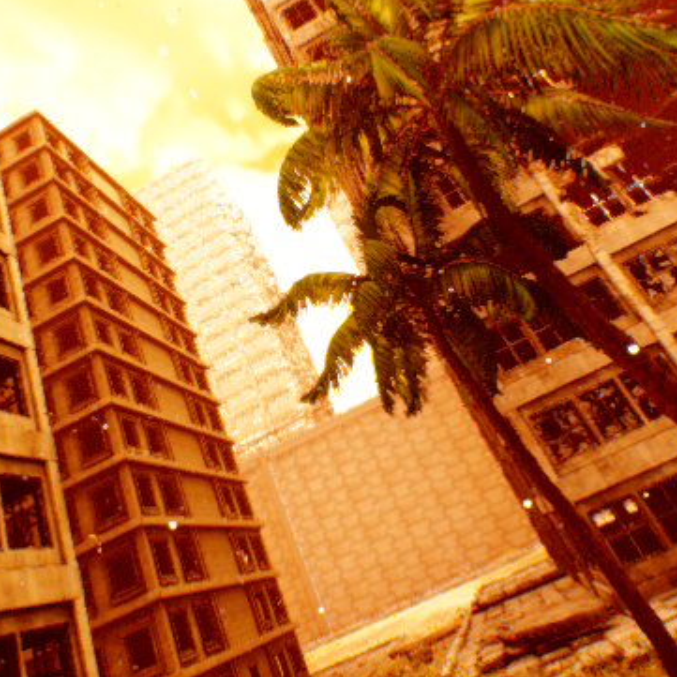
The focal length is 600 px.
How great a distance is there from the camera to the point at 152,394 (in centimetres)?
3421

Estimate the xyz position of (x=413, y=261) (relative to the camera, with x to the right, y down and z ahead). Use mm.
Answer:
(1153, -1277, 9727)

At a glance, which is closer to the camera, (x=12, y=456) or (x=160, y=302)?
(x=12, y=456)

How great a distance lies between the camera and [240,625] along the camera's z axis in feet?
107

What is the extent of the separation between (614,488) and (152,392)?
2434cm

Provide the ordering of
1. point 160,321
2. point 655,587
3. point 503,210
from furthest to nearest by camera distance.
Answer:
point 160,321 → point 655,587 → point 503,210

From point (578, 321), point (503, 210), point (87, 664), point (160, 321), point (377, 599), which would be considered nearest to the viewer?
point (578, 321)

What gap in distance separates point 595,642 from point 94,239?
32.3 meters

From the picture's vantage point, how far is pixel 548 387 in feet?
64.5

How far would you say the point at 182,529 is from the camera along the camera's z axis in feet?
102

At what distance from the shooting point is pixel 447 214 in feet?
72.7

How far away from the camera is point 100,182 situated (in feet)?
139

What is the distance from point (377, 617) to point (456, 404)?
73.8ft

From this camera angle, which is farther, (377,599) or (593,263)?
(377,599)

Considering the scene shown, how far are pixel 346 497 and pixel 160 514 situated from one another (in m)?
37.5

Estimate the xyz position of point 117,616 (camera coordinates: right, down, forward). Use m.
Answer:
(-9.52, 11.64, 25.92)

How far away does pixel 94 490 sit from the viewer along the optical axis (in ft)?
92.1

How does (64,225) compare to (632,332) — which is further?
(64,225)

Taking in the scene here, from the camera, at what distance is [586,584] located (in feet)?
81.4

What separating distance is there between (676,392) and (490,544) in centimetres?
5754

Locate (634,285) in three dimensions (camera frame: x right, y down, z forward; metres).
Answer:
(9.21, -1.79, 20.01)

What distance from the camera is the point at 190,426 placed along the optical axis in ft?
121

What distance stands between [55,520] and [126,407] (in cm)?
1775
